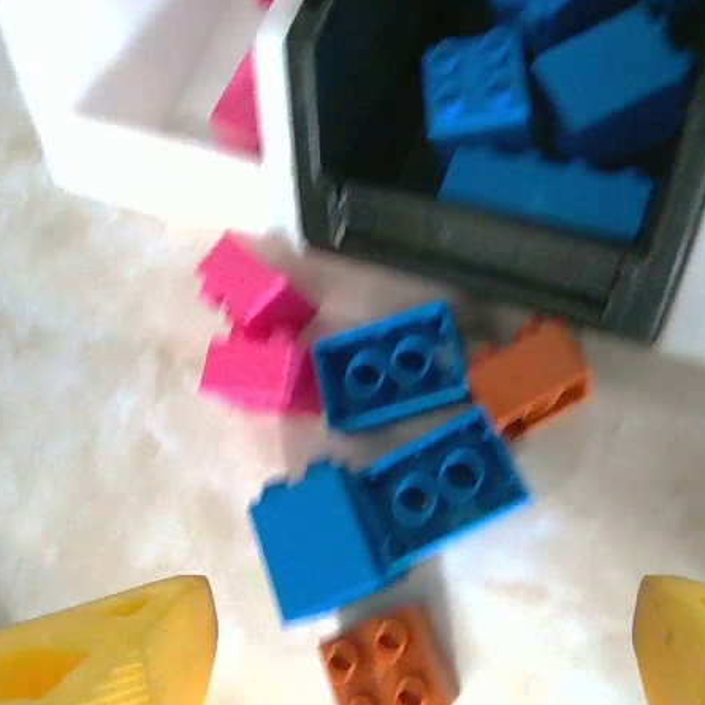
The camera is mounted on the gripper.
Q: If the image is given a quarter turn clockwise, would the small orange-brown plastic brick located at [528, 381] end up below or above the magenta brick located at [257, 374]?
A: below
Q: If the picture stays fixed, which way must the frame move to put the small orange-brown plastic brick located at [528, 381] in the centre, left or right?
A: right
